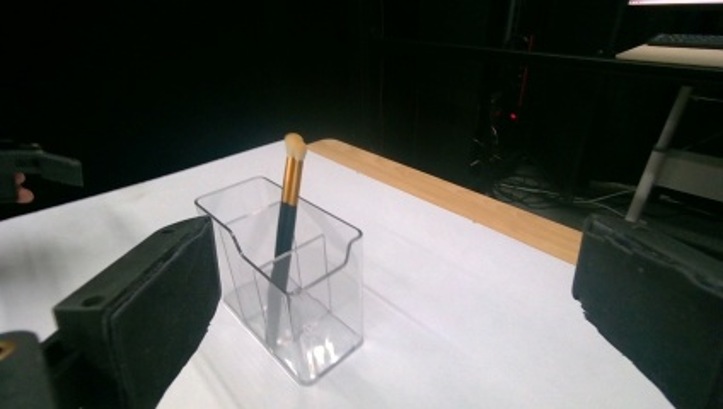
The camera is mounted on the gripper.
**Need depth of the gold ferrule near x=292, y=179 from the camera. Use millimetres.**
roughly 287 millimetres

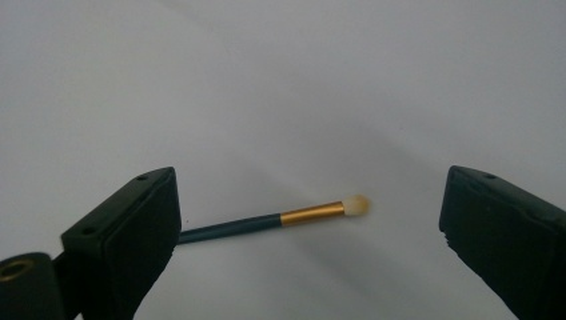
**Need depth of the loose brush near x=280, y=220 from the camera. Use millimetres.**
roughly 160 millimetres

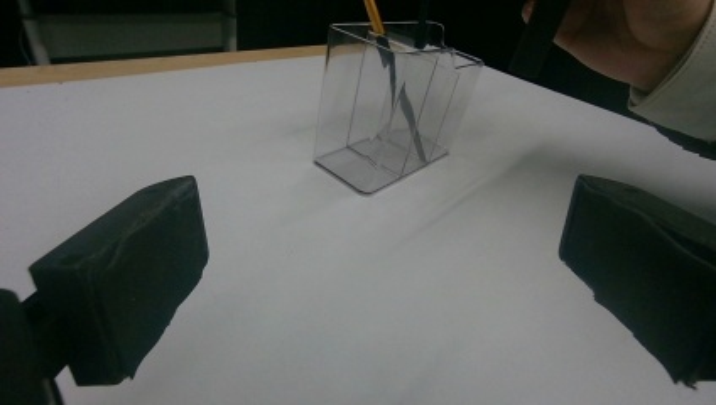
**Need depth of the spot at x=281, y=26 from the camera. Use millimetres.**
roughly 1728 millimetres

